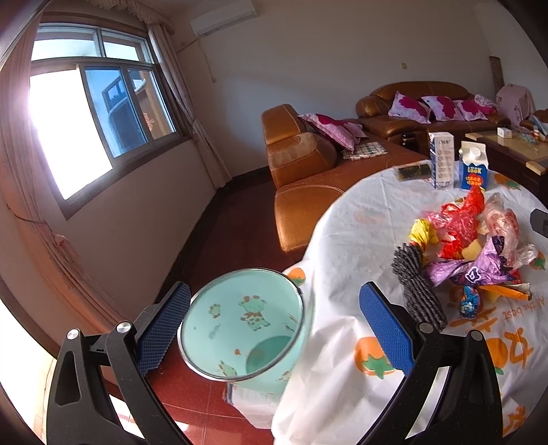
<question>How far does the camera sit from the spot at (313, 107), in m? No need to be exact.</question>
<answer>I'd say 2.37 metres.</answer>
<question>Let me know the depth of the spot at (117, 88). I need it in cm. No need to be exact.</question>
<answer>The camera is 116 centimetres from the spot at (117, 88).</answer>
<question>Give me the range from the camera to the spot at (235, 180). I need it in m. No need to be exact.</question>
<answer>Approximately 2.76 metres.</answer>
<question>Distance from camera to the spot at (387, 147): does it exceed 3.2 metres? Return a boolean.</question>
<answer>False</answer>
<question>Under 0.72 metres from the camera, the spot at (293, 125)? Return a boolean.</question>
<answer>False</answer>
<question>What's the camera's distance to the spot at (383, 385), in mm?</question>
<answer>163 millimetres, roughly.</answer>
